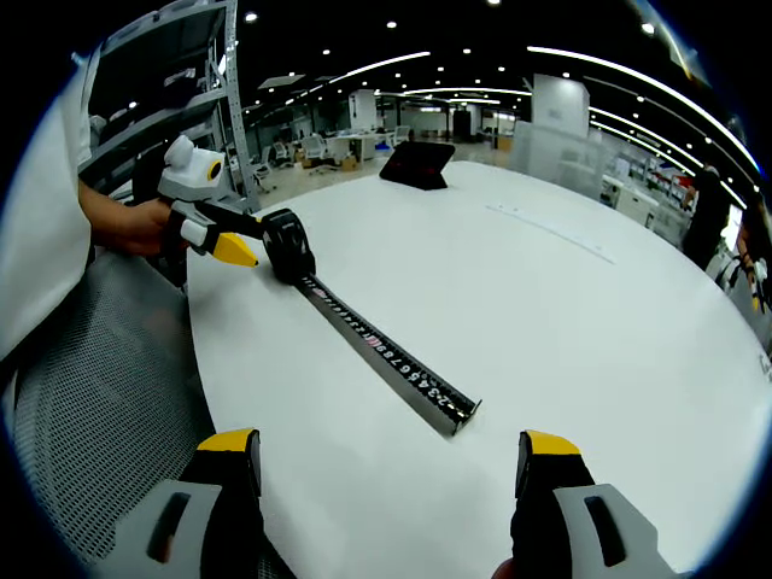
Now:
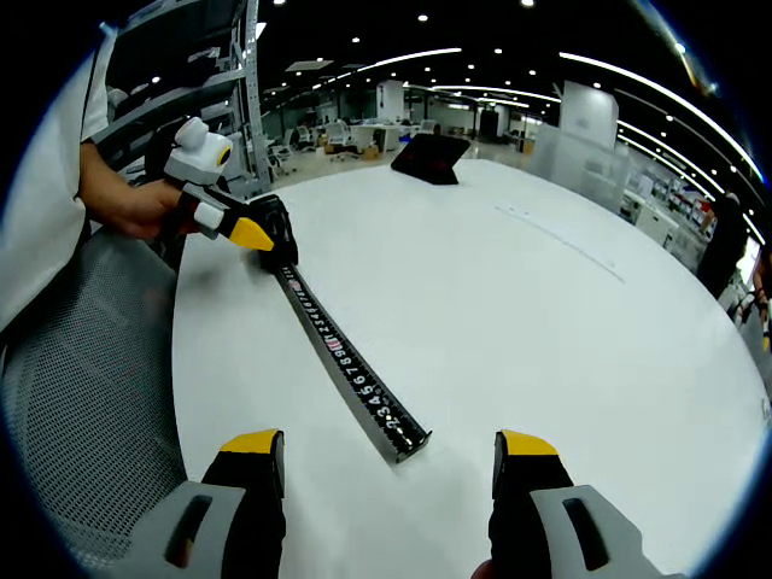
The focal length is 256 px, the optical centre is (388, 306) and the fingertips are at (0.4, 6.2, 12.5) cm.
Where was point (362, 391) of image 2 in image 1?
[410, 378]
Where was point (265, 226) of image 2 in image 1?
[283, 239]
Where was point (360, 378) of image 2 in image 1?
[405, 367]
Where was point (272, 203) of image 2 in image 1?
[286, 216]
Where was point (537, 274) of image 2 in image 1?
[536, 265]
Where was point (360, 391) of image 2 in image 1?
[409, 379]
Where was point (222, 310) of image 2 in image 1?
[241, 325]
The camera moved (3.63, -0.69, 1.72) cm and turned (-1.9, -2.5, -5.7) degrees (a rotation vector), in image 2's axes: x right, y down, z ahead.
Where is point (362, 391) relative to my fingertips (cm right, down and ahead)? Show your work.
In image 1: (410, 378)
Lens distortion: small
With the camera's turn undone = (410, 378) rotated by (1.9, 2.5, 5.7) degrees = (414, 372)
Parallax in x = 414 - 362 = 52 px
Pixels from centre = 414 - 388 = 26 px
Depth = (focal length × move right - pixels from centre × move ahead) / parallax = (256 × 3.63 - 26 × 1.72) / 52 = (929.28 - 44.72) / 52 = 884.56 / 52 = 17.0 cm
Right of the camera ≈ -1.8 cm
Down from the camera ≈ 5.9 cm
From the fingertips = (right, down, depth) - fingertips = (-1.8, 5.9, 17.0) - (0.4, 6.2, 12.5) = (-2.2, -0.3, 4.5) cm
Would closing now pinch that exact spot? no
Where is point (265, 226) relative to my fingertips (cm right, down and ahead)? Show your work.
In image 1: (283, 239)
Lens distortion: too large to triangulate
Estimated depth ≈ 26.0 cm
Right of the camera ≈ -14.1 cm
Down from the camera ≈ -9.3 cm
From the fingertips = (right, down, depth) - fingertips = (-14.1, -9.3, 26.0) - (0.4, 6.2, 12.5) = (-14.5, -15.5, 13.5) cm
Would closing now pinch that exact spot? no
